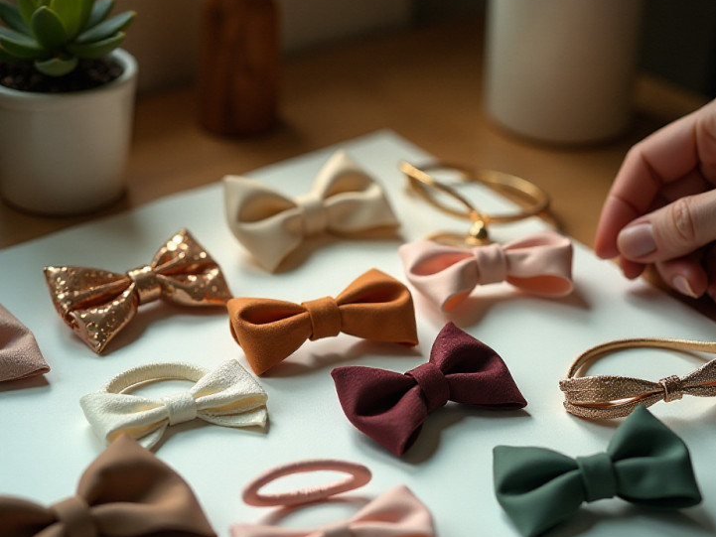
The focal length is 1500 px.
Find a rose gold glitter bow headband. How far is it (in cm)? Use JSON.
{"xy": [651, 392], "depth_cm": 56.9}
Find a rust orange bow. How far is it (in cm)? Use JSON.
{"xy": [323, 319], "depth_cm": 59.2}
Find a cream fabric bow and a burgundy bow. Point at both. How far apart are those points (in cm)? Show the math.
Cream fabric bow: pixel (192, 404), depth ≈ 55.7 cm
Burgundy bow: pixel (426, 389), depth ≈ 56.0 cm
Difference in the image plane ≈ 8.7 cm
Depth difference = 56.0 - 55.7 = 0.3 cm
Total distance = sqrt(difference in the image plane^2 + depth difference^2) = sqrt(8.7^2 + 0.3^2) = 8.7 cm
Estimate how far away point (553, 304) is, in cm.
64.3
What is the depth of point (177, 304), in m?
0.629
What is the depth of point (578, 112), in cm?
77.2
